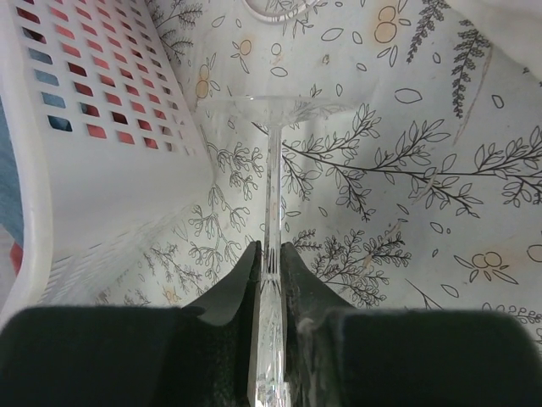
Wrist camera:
Could you estimate how far point (395, 47) is from the camera? [cm] Roughly is fine. Return JSON.

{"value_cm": 13}

Find the depth of point (63, 108). [cm] Roughly is fine. Return JSON.

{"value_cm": 12}

What distance separates point (457, 94) from point (63, 108)? [cm] Roughly is fine. Return JSON.

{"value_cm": 14}

Out of point (340, 281) and point (519, 101), which one is the farther away? Return JSON.

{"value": "point (340, 281)"}

Compute the depth of point (308, 134) in camera coordinates. [cm] Roughly is fine. Return JSON.

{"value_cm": 16}

Say the depth of point (457, 94). [cm] Roughly is fine. Return JSON.

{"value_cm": 11}

In this picture, how far from the camera is point (207, 175)? [cm] Roughly is fine. Return JSON.

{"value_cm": 19}

